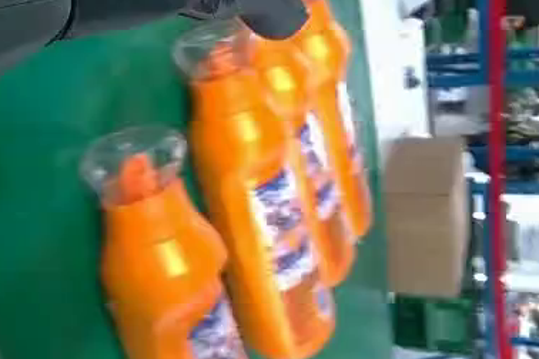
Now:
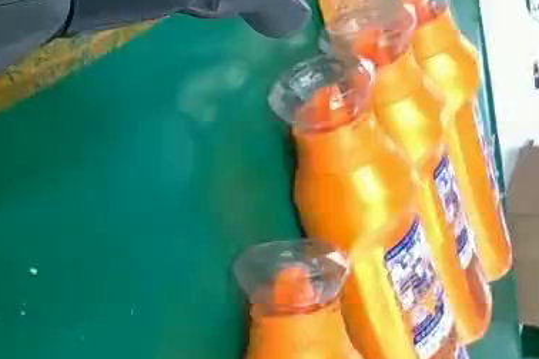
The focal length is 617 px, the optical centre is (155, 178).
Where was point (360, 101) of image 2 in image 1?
[242, 57]
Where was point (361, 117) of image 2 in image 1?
[243, 71]
